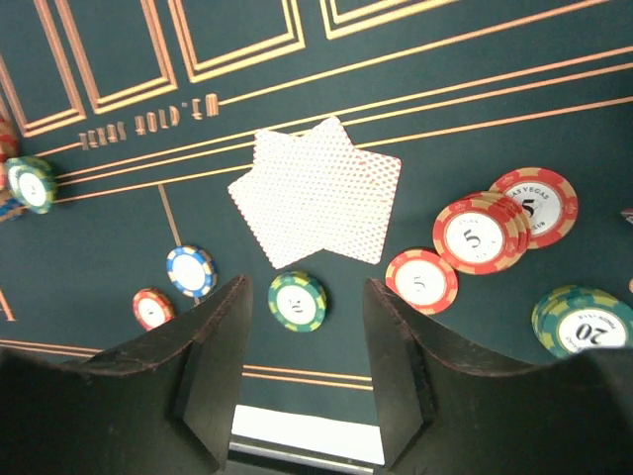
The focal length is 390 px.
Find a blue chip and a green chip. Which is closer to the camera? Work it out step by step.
Blue chip: at (191, 270), depth: about 28.3 cm
Green chip: at (297, 301), depth: about 24.9 cm
Compare the depths: 24.9 < 28.3
Answer: green chip
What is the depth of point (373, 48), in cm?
18.9
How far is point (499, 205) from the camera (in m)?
0.18
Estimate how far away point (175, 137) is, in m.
0.26
